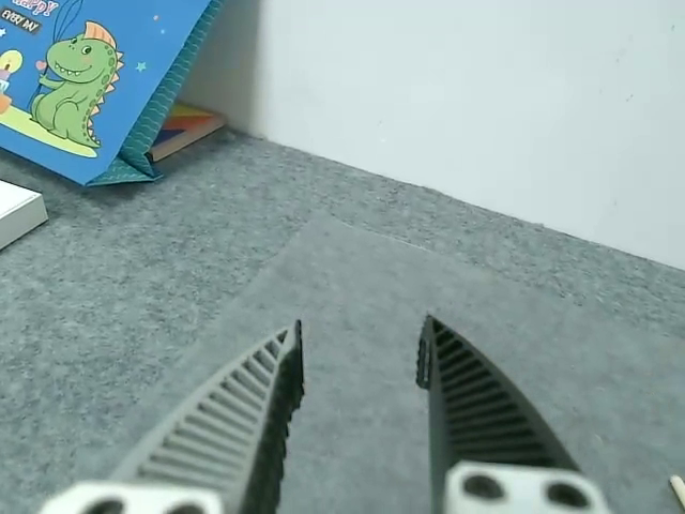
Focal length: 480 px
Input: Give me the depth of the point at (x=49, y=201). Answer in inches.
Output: It's 14.7 inches away.
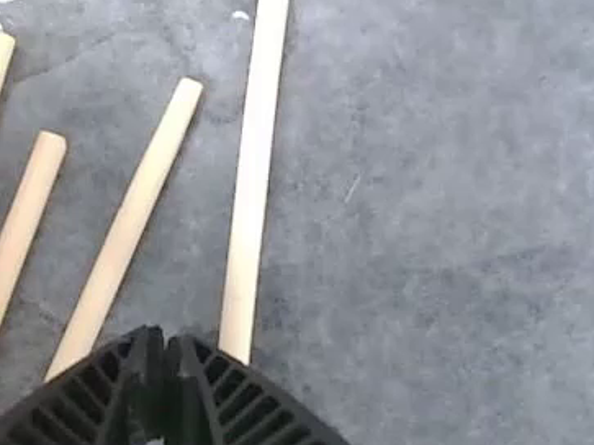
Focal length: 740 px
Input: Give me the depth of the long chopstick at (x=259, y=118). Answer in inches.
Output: It's 5.6 inches away.
